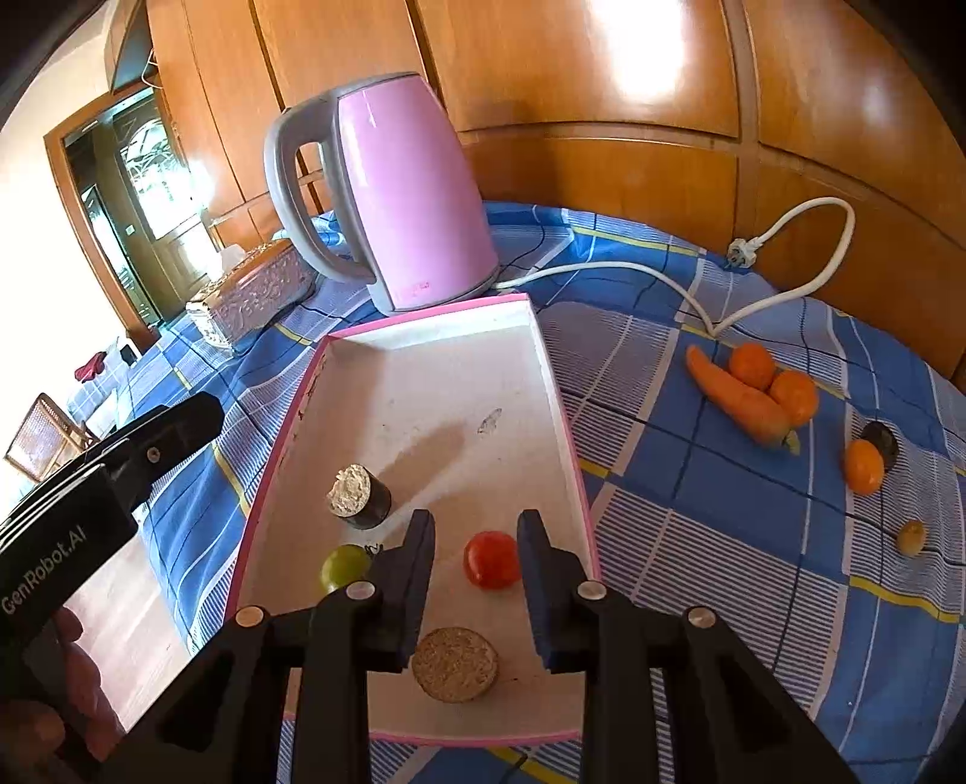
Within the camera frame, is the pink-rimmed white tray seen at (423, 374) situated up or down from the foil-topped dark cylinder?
up
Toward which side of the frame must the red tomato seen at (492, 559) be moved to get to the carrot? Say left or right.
right
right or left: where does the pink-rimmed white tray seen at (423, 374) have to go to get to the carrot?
right
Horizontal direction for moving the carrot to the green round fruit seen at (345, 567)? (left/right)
left
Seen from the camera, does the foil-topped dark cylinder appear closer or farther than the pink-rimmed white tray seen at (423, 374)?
closer
